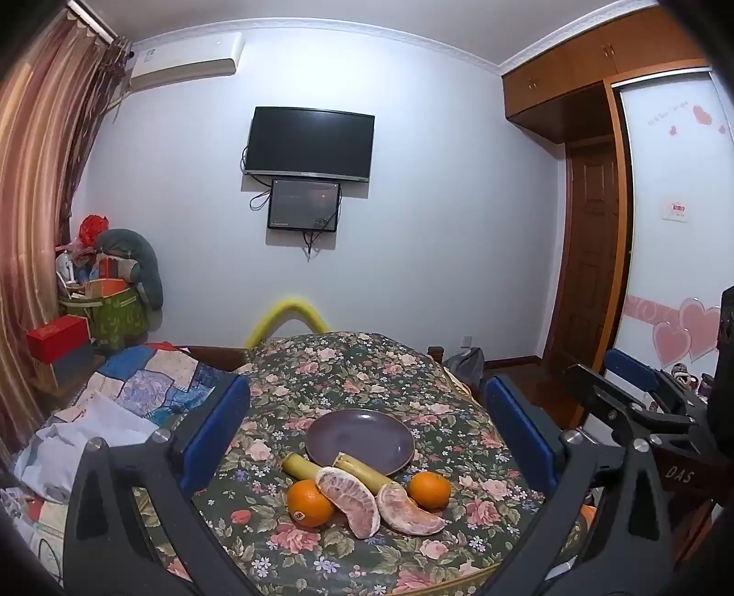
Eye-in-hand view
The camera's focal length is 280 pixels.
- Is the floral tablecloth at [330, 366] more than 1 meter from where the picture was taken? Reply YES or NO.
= NO
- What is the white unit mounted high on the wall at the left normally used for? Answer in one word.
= Cooling
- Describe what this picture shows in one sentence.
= A gripper reaches over a dark floral cloth holding a round plate, oranges, peeled citrus segments and pale yellow-green stick-like pieces, in a bedroom with two screens on the wall.
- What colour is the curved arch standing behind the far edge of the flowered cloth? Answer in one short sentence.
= The arch is yellow.
